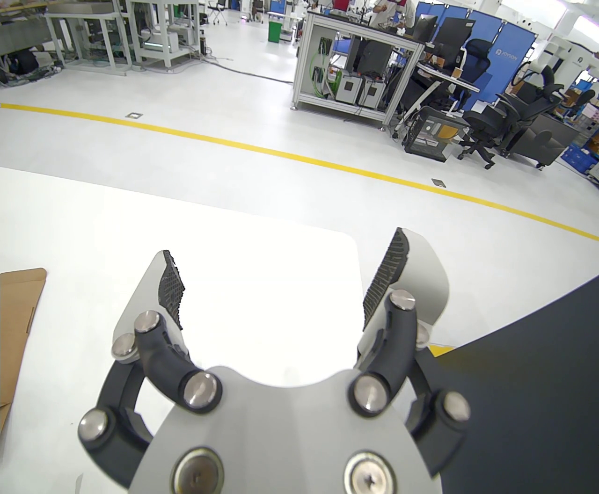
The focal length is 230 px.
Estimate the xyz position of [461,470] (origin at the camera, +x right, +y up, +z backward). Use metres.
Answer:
(0.446, -0.586, -0.508)

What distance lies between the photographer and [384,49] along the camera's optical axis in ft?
8.515

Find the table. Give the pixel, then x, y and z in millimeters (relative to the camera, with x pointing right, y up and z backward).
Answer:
(234, 243), at (-98, -3, -400)

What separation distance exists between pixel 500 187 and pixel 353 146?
1703 mm

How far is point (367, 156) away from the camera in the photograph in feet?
7.051

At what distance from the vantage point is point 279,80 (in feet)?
10.940

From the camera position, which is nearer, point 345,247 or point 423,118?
point 345,247

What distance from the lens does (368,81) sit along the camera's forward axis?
236.6cm

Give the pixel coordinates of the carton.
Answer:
(15, 327)

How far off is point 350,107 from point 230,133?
146.0 centimetres

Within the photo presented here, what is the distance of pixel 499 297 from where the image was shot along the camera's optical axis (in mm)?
1302

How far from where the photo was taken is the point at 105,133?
5.796 ft

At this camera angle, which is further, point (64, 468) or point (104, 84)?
point (104, 84)

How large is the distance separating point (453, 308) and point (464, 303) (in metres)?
0.098

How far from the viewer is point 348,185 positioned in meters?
1.772

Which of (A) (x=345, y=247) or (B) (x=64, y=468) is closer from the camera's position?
(B) (x=64, y=468)

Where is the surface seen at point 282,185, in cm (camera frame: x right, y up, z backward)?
(-5.4, 40.8, -163.6)

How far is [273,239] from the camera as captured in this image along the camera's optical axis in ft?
1.372

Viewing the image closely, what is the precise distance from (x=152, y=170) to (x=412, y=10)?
349.7 centimetres
